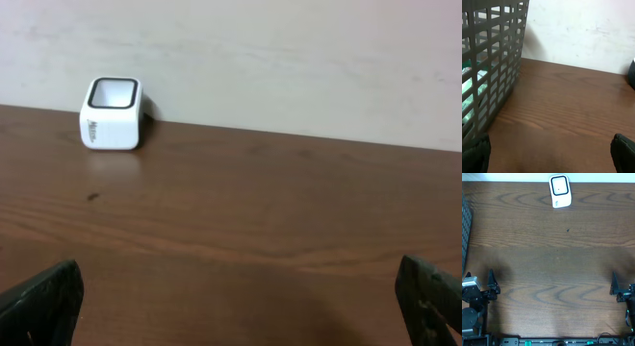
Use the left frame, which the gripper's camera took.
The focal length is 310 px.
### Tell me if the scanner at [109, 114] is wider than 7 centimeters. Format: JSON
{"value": true}

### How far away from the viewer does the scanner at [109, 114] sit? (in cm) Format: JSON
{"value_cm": 47}

